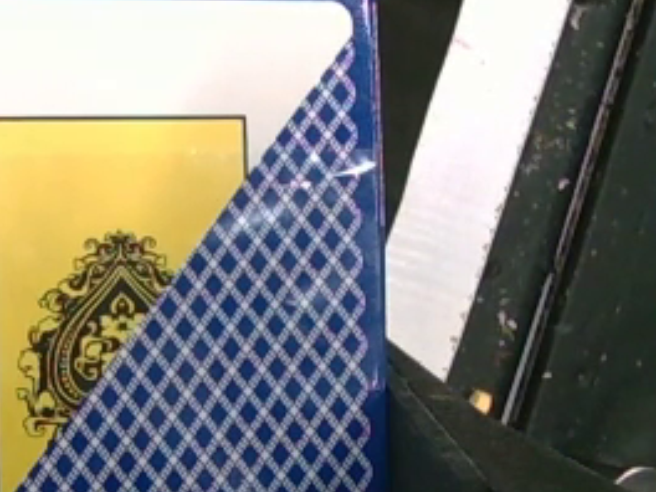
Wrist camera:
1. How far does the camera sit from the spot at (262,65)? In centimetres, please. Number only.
11.8
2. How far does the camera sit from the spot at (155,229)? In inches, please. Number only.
4.5
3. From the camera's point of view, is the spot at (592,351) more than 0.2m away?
yep
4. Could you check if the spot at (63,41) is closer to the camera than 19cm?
yep
